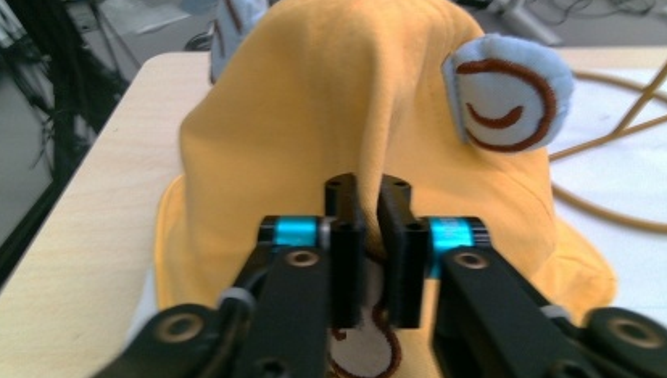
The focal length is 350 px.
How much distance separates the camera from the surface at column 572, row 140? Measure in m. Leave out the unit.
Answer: 0.242
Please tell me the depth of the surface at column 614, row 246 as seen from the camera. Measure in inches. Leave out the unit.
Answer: 7.4
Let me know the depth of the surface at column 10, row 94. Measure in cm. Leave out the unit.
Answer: 135.6
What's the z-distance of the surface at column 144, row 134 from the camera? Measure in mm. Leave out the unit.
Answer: 272
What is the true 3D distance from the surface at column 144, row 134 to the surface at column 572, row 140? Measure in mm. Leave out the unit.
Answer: 316
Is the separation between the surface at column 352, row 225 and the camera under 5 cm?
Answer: No.
